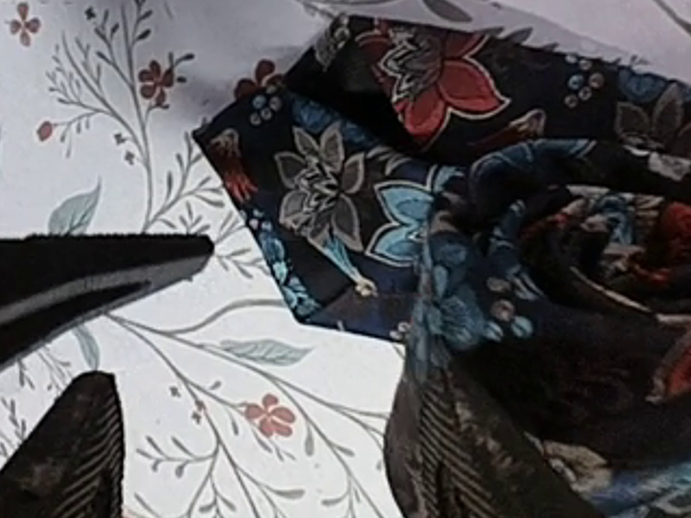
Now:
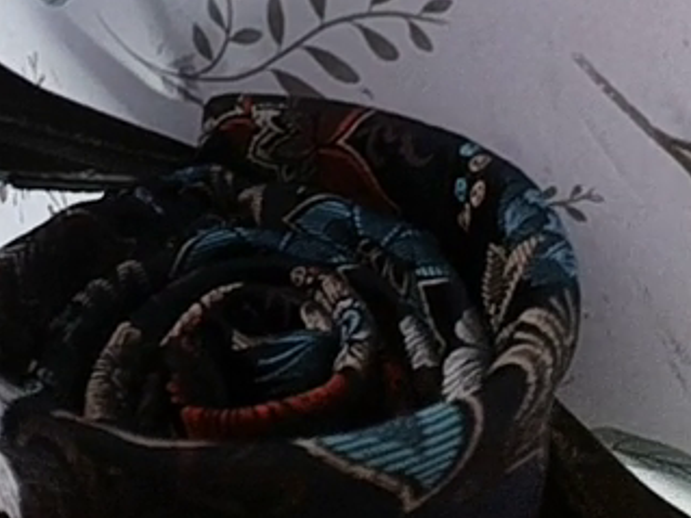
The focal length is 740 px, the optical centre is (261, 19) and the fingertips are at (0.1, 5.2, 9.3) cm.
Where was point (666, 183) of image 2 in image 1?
[686, 50]
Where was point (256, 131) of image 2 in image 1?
[392, 47]
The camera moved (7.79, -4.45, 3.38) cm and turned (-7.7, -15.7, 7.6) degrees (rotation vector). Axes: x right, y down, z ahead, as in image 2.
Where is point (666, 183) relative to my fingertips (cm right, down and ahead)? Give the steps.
Match in image 1: (686, 50)
Lens distortion: too large to triangulate
Depth ≈ 7.7 cm
Right of the camera ≈ 4.8 cm
Down from the camera ≈ 1.9 cm
From the fingertips = (right, down, depth) - fingertips = (4.8, 1.9, 7.7) - (0.1, 5.2, 9.3) = (4.7, -3.3, -1.6) cm
Is that point where the fingertips would close? no
